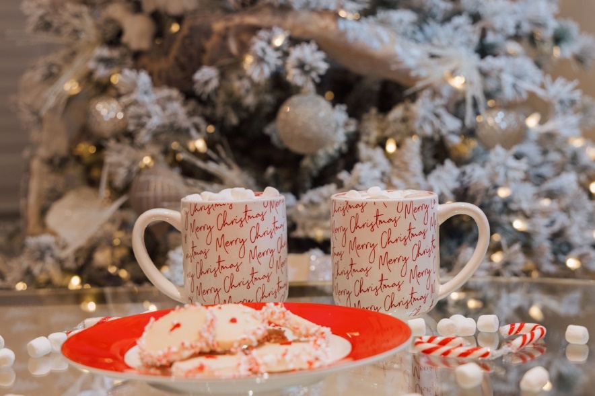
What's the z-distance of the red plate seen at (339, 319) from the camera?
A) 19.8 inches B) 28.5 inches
B) 28.5 inches
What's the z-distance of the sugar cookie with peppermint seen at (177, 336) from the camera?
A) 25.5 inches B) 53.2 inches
A) 25.5 inches
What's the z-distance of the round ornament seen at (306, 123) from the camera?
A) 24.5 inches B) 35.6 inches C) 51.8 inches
C) 51.8 inches
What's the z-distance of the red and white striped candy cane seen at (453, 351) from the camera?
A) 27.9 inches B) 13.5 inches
A) 27.9 inches
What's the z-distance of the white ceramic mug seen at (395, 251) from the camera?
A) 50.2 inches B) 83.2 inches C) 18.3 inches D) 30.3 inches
D) 30.3 inches
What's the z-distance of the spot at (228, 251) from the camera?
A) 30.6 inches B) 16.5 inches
A) 30.6 inches
